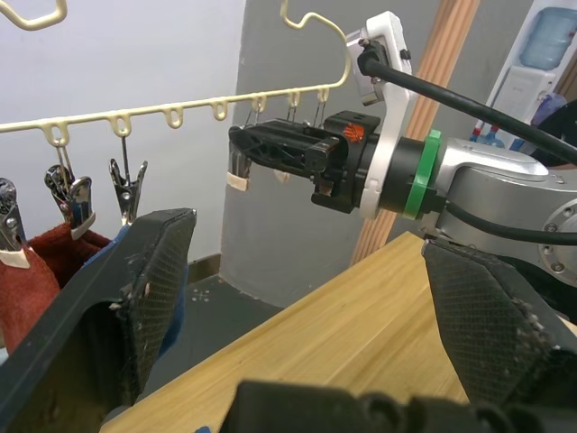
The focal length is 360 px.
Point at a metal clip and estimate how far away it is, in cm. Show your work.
Location: (127, 207)
Endpoints: (112, 178), (141, 185)
Span in the image = √((141 − 112)² + (185 − 178)²) = 30 px
Real span ≈ 2.1 cm
Distance = focal length × real span / span in the image = 360 × 2.1 / 30 = 25.2 cm
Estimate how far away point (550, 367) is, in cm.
6.1
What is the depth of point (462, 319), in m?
0.084
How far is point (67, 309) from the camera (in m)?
0.061
